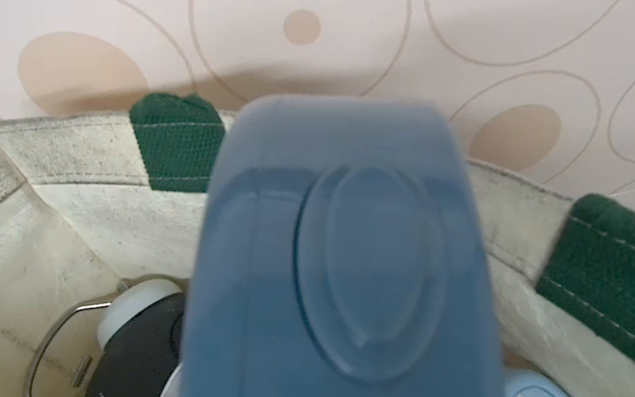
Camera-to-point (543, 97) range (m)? 0.284m
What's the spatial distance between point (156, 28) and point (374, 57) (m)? 0.106m
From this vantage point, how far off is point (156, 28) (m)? 0.231m
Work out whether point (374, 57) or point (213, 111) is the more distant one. Point (374, 57)
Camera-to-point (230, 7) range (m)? 0.227m
